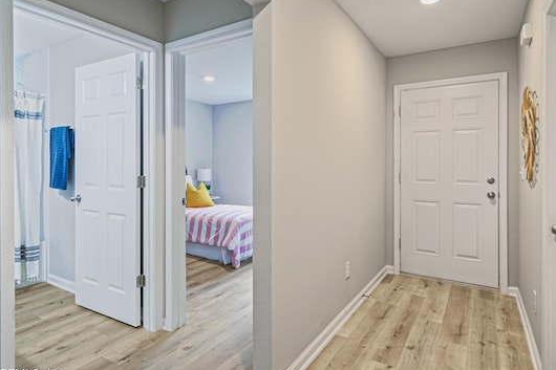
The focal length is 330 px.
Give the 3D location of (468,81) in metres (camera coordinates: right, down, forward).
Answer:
(1.87, -1.02, 3.17)

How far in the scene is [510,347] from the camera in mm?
2177

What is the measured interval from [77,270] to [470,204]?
3643mm

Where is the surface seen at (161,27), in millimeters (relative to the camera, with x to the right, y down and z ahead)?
(-857, -1158, 2401)

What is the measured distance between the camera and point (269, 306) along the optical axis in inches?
67.0

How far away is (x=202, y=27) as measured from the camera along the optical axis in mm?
2225

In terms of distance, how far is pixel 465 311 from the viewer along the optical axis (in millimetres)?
2721

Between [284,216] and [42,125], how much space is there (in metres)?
3.14

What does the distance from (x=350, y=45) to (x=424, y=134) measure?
1392 mm

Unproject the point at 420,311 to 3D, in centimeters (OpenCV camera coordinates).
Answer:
(116, 103, 272)

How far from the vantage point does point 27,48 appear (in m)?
3.34

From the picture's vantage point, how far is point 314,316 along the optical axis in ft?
7.03

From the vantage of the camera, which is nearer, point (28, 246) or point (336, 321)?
point (336, 321)

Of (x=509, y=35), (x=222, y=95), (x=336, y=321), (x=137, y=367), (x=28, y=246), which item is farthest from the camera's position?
(x=222, y=95)

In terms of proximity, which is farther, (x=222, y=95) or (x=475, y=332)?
(x=222, y=95)

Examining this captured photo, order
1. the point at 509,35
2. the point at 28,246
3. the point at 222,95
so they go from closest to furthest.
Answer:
the point at 509,35 → the point at 28,246 → the point at 222,95

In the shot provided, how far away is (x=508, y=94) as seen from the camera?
3009mm

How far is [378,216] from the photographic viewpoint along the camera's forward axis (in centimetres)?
341

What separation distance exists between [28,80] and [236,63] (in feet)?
7.51

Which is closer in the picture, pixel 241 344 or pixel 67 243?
pixel 241 344

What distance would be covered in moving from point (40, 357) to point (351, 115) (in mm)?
2689

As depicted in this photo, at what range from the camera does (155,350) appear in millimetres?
2202

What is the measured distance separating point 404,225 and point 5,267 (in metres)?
3.33
